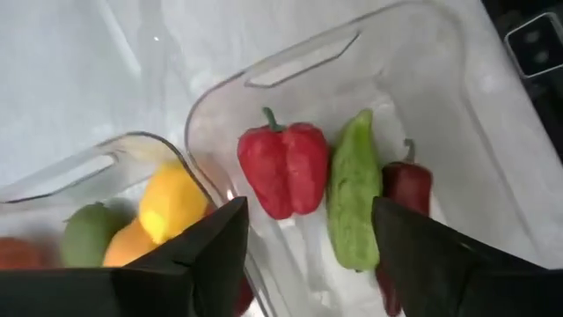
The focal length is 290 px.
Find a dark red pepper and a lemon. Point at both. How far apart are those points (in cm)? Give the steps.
Dark red pepper: at (407, 179), depth ≈ 20.6 cm
Lemon: at (172, 203), depth ≈ 21.6 cm
Gap across the image ≈ 17.5 cm
Depth gap = 21.6 - 20.6 = 1.0 cm
Total distance = sqrt(gap across the image^2 + depth gap^2) = sqrt(17.5^2 + 1.0^2) = 17.5 cm
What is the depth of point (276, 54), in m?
0.268
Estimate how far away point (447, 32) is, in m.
0.261
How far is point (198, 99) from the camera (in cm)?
27.2
